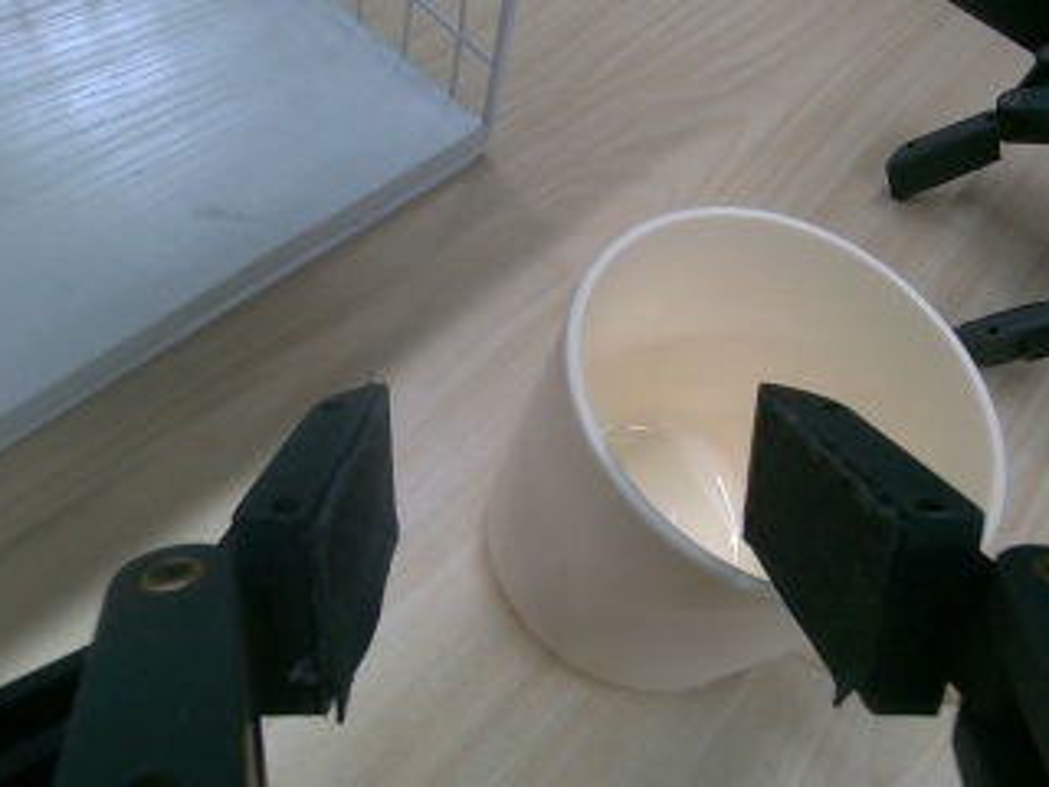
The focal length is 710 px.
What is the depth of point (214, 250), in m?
0.206
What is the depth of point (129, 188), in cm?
21.1
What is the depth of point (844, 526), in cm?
7.7
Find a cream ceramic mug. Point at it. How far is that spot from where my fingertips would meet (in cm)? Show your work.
Where the fingertips would meet: pixel (562, 441), depth ≈ 11.4 cm
Cream ceramic mug: pixel (729, 303), depth ≈ 16.6 cm
Forward = object depth - fingertip depth = 16.6 - 11.4 = 5.2 cm
Right of the fingertips ≈ 4.4 cm
Down from the fingertips ≈ -2.9 cm
Total distance = √(forward² + right² + down²) = √(5.2² + 4.4² + (-2.9)²) = 7.4 cm
